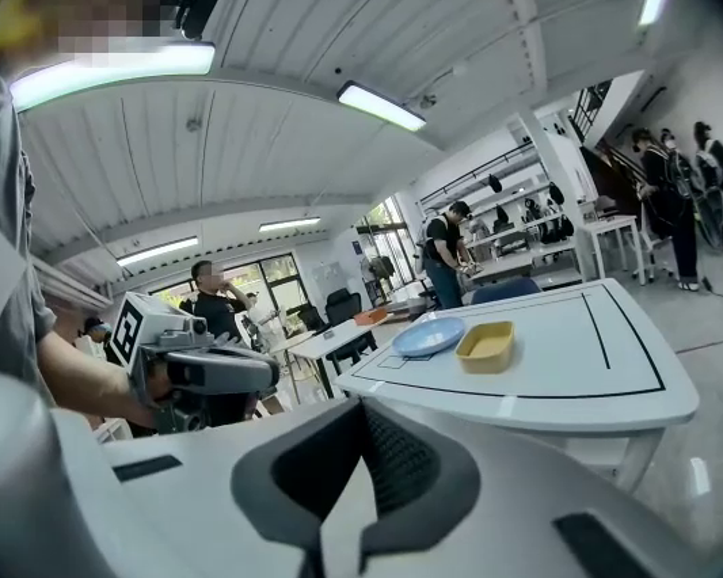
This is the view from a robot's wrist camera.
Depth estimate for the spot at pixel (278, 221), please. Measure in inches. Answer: 126.2 inches.
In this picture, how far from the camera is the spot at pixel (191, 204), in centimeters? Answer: 221.7 centimeters.
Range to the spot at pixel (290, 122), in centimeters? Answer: 174.9 centimeters.
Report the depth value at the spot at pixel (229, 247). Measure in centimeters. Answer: 405.0 centimeters.
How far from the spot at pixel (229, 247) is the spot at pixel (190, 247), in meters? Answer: 0.921 meters.
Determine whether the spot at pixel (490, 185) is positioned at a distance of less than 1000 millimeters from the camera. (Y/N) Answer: N.
